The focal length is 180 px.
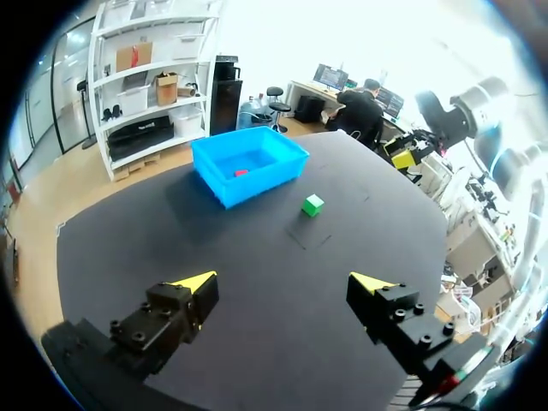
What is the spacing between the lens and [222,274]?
0.818 feet

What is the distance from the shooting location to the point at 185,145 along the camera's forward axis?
1.662 meters

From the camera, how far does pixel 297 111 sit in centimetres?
270.9

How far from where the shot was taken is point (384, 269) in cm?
31.6

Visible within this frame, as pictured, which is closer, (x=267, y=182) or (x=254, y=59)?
(x=267, y=182)

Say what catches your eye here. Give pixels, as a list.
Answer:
- red cube (241,172)

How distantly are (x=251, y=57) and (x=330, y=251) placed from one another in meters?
2.460

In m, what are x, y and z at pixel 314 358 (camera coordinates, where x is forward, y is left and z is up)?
(0.187, -0.046, -0.210)

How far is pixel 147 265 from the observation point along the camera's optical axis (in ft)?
0.720

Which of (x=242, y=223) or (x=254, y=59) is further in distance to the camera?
(x=254, y=59)

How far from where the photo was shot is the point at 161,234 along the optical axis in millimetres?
264

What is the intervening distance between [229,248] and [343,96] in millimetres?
1881

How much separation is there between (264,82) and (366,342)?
271.5 cm

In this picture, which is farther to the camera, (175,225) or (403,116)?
(403,116)

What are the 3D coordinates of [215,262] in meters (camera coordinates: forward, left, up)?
(0.260, 0.104, -0.083)

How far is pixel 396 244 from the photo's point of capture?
1.227 ft

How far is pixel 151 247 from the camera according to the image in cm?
24.2

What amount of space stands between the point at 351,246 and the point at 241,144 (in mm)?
364
